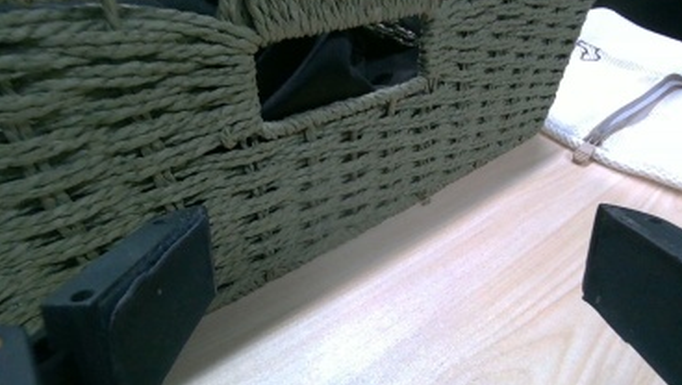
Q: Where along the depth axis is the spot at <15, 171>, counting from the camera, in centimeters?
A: around 10.4 cm
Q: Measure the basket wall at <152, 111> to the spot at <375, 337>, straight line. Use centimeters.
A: around 11.6 cm
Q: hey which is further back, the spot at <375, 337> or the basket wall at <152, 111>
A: the spot at <375, 337>
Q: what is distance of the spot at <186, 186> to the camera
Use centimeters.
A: around 13.5 cm
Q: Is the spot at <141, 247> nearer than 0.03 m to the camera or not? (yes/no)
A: no
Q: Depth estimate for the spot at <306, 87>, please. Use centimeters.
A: around 15.0 cm
